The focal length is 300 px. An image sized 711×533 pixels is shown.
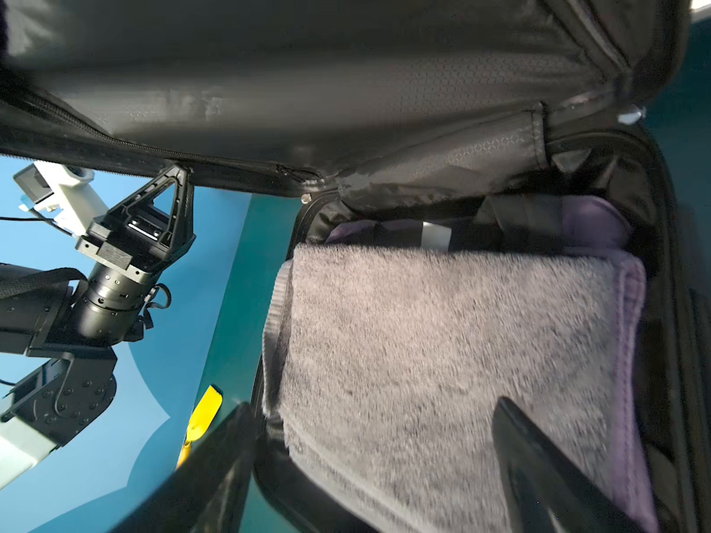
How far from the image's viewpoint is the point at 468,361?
7.88 inches

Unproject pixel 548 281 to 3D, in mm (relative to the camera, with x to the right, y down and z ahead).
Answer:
(117, 8, 177)

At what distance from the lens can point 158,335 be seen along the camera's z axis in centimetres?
69.9

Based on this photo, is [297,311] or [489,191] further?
[297,311]

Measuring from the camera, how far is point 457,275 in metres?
0.21

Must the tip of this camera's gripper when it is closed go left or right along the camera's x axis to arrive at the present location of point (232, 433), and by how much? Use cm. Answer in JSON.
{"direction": "left", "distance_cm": 3.6}

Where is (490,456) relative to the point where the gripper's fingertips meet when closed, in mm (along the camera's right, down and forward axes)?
(78, 61, 84)

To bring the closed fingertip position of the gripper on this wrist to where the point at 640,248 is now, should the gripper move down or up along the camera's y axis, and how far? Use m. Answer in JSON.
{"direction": "up", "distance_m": 0.056}

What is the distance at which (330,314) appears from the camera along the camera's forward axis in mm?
305

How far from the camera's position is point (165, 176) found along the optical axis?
0.31 metres

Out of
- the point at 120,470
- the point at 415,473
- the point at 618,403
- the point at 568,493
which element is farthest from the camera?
the point at 120,470

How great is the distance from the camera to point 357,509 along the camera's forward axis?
26.3cm

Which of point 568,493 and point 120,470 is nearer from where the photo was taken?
point 568,493

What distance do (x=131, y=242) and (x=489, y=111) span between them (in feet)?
1.16

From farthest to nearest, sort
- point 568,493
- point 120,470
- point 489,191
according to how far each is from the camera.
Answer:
point 120,470, point 489,191, point 568,493

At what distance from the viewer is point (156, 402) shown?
706 millimetres

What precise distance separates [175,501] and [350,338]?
22.3 cm

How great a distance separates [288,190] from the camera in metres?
0.41

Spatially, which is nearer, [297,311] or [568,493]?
[568,493]

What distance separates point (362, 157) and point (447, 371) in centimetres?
23.5

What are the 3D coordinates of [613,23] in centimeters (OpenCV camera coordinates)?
(14.9, -13.1, 15.8)

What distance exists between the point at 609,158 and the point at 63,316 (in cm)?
49.8

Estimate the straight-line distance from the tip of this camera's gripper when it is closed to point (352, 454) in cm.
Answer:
19.1

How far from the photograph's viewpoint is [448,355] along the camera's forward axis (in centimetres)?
21.2

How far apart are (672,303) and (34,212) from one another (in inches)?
21.68

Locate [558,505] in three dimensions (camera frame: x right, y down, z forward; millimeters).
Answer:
(43, 47, 64)

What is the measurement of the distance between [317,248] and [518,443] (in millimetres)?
265
